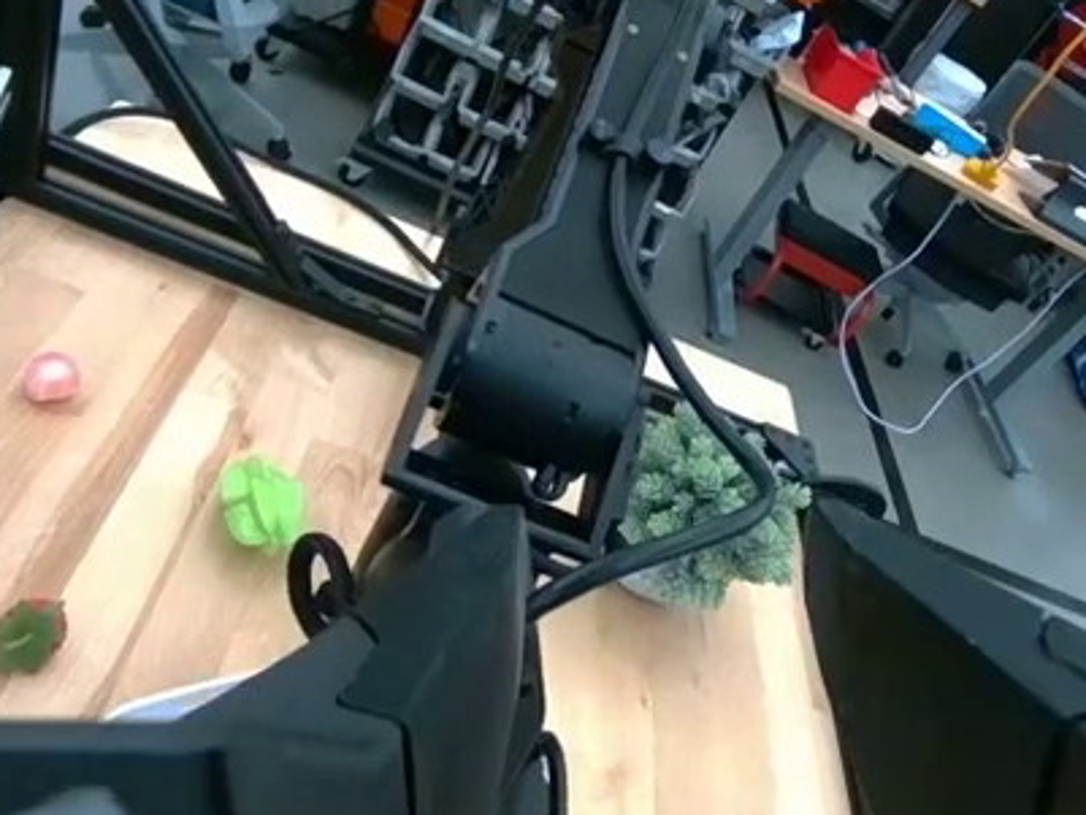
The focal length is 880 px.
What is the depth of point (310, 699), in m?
0.060
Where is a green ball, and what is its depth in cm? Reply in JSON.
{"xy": [258, 491], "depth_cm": 53.6}
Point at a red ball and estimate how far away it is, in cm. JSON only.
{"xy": [52, 375], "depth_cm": 55.2}
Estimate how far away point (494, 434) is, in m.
0.293
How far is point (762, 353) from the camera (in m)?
2.834
